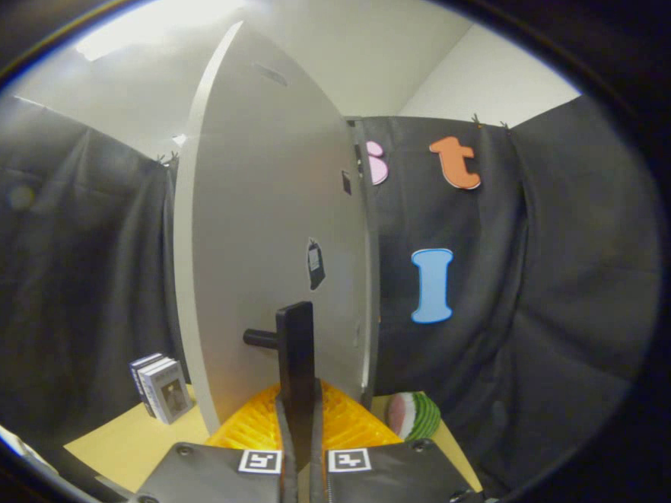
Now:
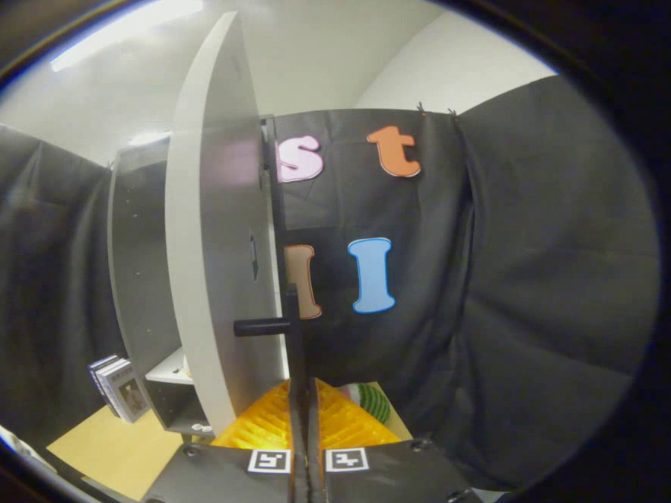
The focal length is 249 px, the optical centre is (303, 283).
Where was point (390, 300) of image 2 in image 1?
[447, 311]
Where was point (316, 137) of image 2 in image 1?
[379, 143]
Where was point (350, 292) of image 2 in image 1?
[410, 302]
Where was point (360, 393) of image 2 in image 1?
[414, 402]
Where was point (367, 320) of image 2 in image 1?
[423, 330]
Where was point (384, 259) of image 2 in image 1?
[445, 270]
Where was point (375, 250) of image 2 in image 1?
[437, 261]
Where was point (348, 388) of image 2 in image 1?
[401, 396]
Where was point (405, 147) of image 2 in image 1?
[466, 159]
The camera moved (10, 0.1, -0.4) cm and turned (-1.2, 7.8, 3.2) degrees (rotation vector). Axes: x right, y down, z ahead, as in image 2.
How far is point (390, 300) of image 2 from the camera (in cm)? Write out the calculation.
Match in image 1: (447, 311)
Lens distortion: too large to triangulate
Estimated depth ~ 84.9 cm
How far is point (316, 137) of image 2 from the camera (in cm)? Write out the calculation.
Match in image 1: (379, 143)
Lens distortion: too large to triangulate
Estimated depth ~ 79.3 cm
